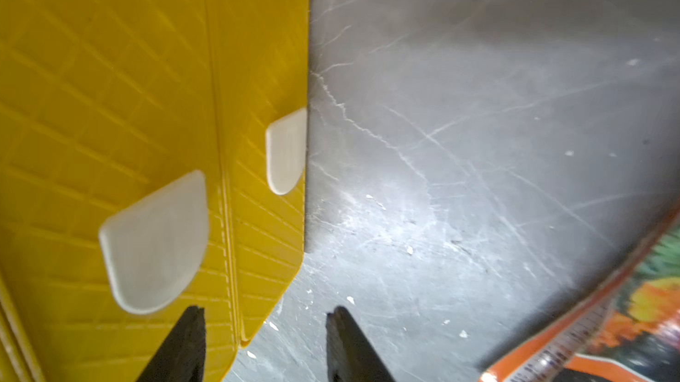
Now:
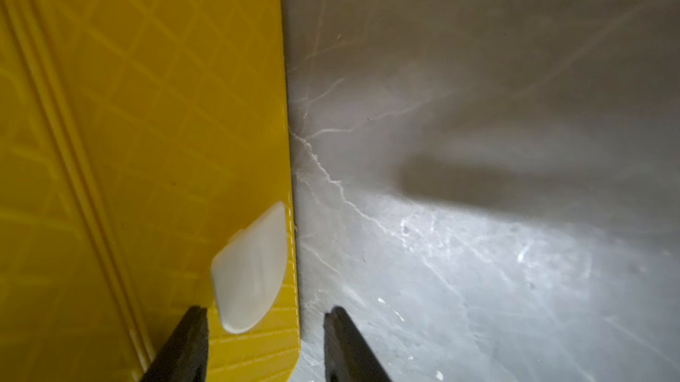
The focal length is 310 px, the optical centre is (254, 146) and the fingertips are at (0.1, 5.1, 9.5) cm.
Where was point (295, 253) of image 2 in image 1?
[305, 169]
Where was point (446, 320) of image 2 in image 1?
[415, 201]
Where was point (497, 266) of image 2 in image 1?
[447, 149]
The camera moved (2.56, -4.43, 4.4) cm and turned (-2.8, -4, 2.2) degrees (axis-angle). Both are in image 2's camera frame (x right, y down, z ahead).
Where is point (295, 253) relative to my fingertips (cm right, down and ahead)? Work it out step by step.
Same point in image 1: (305, 169)
Lens distortion: small
Without the rotation = (305, 169) rotated by (2.8, 4, -2.2) degrees = (328, 152)
Parallax in y = 152 - 253 = -101 px
Pixels from centre = 152 - 146 = 6 px
Depth = (focal length * move down - pixels from centre * move ahead) / parallax = (310 * (-4.43) - 6 * 4.4) / (-101) = (-1373.3 - 26.4) / (-101) = -1399.7 / (-101) = 13.9 cm
Right of the camera: about 1.8 cm
Down from the camera: about 4.5 cm
From the fingertips = (right, down, depth) - fingertips = (1.8, 4.5, 13.9) - (0.1, 5.1, 9.5) = (1.7, -0.6, 4.4) cm
Would the fingertips close on that exact spot? no
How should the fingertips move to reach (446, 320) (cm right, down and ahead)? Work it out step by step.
Same point in image 1: (415, 201)
Lens distortion: small
Without the rotation = (415, 201) rotated by (2.8, 4, -2.2) degrees = (444, 181)
Parallax in y = 181 - 320 = -139 px
Pixels from centre = 181 - 146 = 35 px
Depth = (focal length * move down - pixels from centre * move ahead) / parallax = (310 * (-4.43) - 35 * 4.4) / (-139) = (-1373.3 - 154) / (-139) = -1527.3 / (-139) = 11.0 cm
Right of the camera: about 6.9 cm
Down from the camera: about 5.8 cm
From the fingertips = (right, down, depth) - fingertips = (6.9, 5.8, 11.0) - (0.1, 5.1, 9.5) = (6.8, 0.7, 1.5) cm
Would the fingertips close on that exact spot? no
